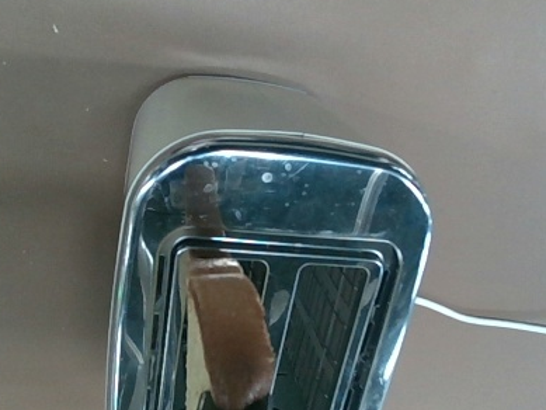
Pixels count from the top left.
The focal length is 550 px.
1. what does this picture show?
it shows a shiny-topped toaster from above with a slice of bread in one of its two slots.
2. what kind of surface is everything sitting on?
it's a plain, grey-brown surface with a few small light specks on it.
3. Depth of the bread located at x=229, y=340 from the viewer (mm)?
150 mm.
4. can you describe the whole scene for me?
a toaster with a shiny metal top is seen from above on a plain grey-brown surface. a slice of bread with a brown crust is sticking up out of the left slot, while the right slot looks empty. a white cord runs off to the right.
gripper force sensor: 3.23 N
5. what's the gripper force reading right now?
the gripper force reads 3.23 N.
